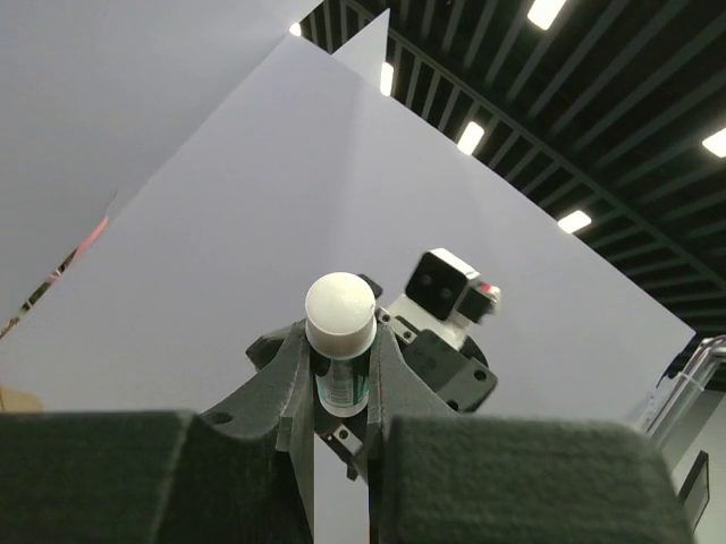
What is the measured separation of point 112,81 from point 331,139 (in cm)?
37.6

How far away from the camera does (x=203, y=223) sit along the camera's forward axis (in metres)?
0.859

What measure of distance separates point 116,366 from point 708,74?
2.164 metres

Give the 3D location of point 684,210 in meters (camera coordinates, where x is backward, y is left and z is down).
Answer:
(-2.268, -1.639, -0.347)

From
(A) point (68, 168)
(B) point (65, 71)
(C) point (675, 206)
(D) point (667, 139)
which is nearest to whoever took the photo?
(B) point (65, 71)

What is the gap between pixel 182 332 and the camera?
2.742ft

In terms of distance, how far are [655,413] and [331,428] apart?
2.501ft

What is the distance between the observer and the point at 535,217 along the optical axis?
2.724 ft

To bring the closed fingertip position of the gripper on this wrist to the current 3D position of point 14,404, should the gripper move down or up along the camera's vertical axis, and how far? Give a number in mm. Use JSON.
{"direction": "down", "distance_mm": 124}

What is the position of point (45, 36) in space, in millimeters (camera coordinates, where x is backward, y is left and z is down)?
(-565, 412, -309)

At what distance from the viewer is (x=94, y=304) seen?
85.0cm

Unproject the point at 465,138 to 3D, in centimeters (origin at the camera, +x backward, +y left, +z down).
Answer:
(-307.2, -68.4, -96.0)

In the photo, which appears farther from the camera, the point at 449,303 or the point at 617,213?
the point at 617,213

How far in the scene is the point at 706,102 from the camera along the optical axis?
5.759ft

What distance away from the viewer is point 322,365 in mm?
120

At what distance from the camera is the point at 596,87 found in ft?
6.587

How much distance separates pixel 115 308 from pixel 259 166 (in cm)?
39.0

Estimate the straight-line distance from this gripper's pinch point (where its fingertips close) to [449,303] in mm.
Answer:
188

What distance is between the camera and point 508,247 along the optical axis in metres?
0.826

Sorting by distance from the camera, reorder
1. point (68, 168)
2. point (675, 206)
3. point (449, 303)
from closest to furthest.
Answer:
point (449, 303) < point (68, 168) < point (675, 206)

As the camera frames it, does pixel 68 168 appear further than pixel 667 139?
No

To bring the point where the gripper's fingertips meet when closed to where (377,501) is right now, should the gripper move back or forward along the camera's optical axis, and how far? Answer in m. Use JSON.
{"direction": "back", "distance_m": 0.089}

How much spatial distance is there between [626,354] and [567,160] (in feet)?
6.375

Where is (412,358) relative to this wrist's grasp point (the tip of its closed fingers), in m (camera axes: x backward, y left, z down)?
(-0.151, -0.037, 0.036)

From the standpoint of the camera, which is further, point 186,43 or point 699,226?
point 699,226

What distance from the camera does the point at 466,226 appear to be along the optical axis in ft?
2.736

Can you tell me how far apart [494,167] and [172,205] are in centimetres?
269.3
